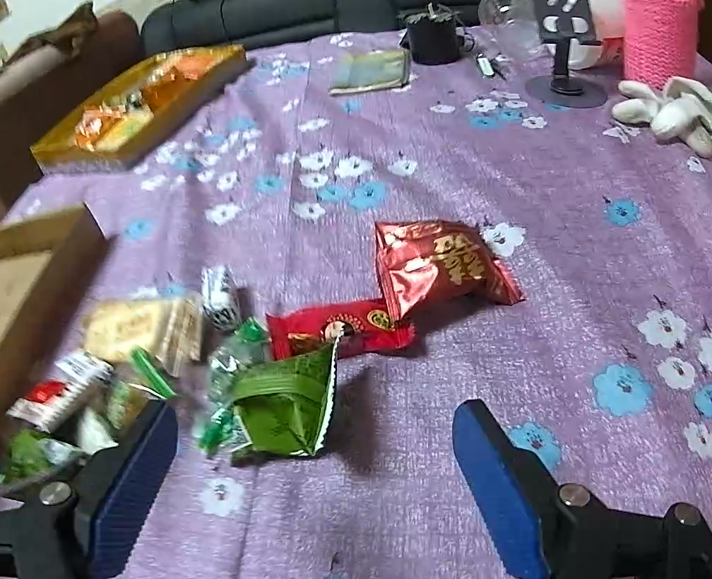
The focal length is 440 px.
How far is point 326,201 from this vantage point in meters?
0.29

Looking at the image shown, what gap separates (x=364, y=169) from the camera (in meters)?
0.30

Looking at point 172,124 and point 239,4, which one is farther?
point 239,4

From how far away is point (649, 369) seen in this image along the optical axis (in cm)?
15.9

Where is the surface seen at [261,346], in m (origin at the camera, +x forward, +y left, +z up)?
(0.201, 0.044, -0.027)

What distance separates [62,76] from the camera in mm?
1146

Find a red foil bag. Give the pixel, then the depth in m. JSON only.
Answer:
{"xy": [441, 263], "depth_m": 0.194}

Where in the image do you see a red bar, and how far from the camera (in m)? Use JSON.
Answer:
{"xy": [338, 326], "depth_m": 0.193}

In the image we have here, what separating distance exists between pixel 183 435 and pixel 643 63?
1.506 feet

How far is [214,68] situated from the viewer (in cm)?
50.6

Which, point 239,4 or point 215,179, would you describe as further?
point 239,4

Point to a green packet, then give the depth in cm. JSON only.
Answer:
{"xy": [289, 408], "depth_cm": 16.1}

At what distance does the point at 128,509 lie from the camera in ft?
0.23

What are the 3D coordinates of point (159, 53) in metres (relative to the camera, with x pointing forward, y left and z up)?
(1.357, 0.723, 0.908)

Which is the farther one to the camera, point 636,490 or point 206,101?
point 206,101

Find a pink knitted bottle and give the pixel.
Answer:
(660, 12)

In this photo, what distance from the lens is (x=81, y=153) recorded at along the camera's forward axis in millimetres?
403

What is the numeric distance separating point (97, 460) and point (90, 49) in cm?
177.5

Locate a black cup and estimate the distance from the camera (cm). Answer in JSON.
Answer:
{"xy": [434, 33], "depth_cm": 41.8}

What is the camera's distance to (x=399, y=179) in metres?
0.29

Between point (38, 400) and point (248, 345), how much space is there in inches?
4.69

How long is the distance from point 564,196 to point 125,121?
0.48 metres

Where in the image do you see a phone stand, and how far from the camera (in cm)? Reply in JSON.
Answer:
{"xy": [564, 33], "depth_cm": 31.0}
